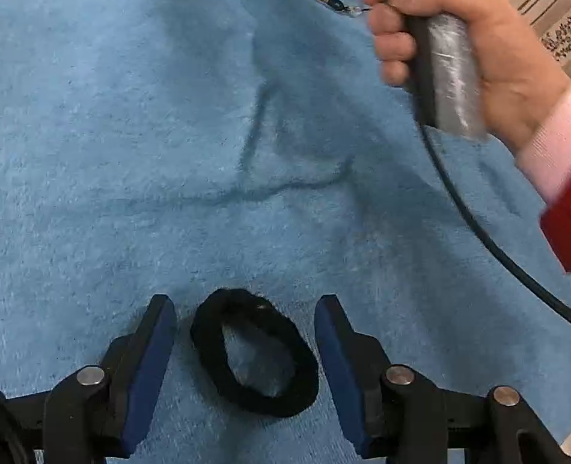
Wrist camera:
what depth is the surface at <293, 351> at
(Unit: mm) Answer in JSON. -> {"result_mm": 135}
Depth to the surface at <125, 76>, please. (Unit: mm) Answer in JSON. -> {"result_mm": 145}
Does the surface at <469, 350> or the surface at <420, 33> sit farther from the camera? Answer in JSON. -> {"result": "surface at <469, 350>"}
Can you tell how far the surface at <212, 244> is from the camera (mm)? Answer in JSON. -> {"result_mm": 138}
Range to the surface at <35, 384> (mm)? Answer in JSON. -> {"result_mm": 86}
